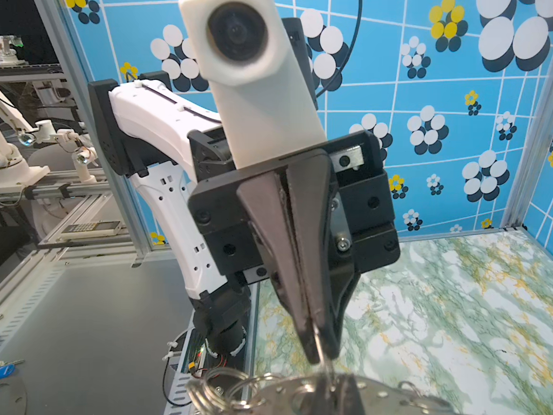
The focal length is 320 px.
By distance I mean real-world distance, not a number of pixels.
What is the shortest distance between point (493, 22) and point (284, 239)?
77.7 centimetres

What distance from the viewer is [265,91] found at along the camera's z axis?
14.5 centimetres

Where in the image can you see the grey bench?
(87, 330)

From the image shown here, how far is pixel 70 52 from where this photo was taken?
0.674 metres

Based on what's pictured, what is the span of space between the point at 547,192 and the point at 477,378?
53.1 cm

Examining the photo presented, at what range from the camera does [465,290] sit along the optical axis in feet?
2.091

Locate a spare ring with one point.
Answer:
(4, 401)

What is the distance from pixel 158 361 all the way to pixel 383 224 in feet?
1.879

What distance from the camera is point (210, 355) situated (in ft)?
1.972

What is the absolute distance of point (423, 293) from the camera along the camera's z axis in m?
0.649

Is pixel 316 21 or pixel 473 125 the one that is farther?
pixel 473 125

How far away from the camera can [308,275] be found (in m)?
0.115

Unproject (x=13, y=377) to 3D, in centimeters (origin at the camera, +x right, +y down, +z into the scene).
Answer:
(-44.5, 27.5, 63.5)

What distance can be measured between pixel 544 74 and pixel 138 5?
0.883 m

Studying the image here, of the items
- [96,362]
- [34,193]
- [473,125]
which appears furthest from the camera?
[34,193]

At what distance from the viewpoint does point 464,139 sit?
0.743m

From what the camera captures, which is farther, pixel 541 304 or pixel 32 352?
pixel 32 352

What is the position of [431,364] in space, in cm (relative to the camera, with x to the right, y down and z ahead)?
(27.3, 26.0, 52.0)

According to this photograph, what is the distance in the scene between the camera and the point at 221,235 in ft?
0.569
